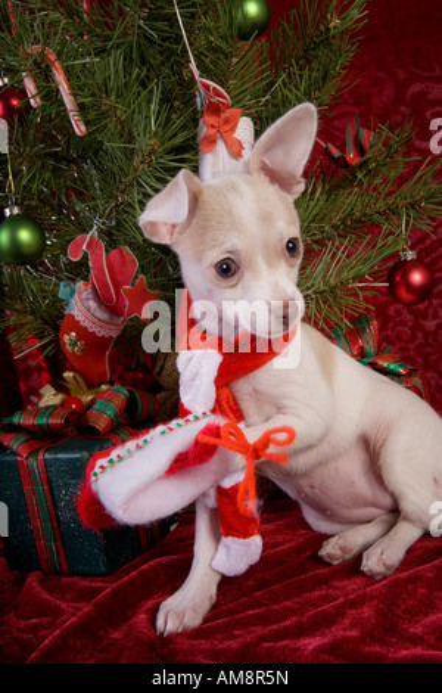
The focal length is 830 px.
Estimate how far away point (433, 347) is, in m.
0.66
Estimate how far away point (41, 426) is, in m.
0.44
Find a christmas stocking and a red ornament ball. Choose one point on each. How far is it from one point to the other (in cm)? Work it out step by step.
Christmas stocking: at (96, 308), depth ~ 45.0 cm
Red ornament ball: at (410, 280), depth ~ 47.7 cm
Difference in the image plane ~ 17.7 cm
Depth difference = 47.7 - 45.0 = 2.7 cm
Total distance = sqrt(difference in the image plane**2 + depth difference**2) = sqrt(17.7**2 + 2.7**2) = 17.9 cm
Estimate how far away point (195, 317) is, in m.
0.40
